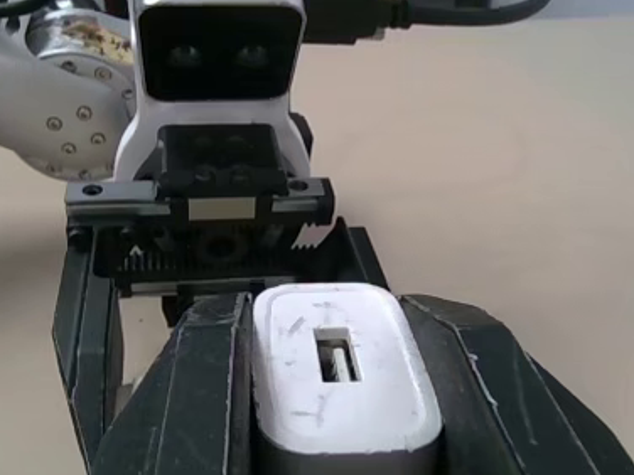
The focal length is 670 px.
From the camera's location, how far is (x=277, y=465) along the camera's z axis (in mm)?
74

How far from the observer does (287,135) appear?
211mm

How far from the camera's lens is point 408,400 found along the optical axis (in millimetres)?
79

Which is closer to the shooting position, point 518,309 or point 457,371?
point 457,371

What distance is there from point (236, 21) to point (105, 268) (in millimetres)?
72

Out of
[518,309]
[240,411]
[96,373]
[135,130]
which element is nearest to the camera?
[240,411]

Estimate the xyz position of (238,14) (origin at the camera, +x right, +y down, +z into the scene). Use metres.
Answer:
(-0.019, -0.055, 0.163)

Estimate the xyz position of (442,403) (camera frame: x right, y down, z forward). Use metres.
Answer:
(0.015, 0.020, 0.079)

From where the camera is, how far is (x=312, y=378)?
0.08 metres

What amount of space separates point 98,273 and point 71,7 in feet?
0.44

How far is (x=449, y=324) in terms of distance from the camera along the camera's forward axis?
0.08 metres

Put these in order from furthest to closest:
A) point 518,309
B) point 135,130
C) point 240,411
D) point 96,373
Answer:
point 518,309 > point 135,130 > point 96,373 > point 240,411

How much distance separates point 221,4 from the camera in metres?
0.16

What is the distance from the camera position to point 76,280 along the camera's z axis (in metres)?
0.16

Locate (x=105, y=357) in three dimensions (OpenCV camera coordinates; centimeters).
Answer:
(-4.8, 2.7, 14.7)

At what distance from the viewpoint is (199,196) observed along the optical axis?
0.568 feet

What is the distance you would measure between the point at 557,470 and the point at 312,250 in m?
0.14

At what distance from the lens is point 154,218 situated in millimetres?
173

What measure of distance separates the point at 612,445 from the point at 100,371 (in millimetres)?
109

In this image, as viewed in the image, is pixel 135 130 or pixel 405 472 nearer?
pixel 405 472

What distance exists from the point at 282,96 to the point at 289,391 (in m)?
0.14

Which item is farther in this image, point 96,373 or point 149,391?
point 96,373

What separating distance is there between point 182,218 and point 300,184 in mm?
34
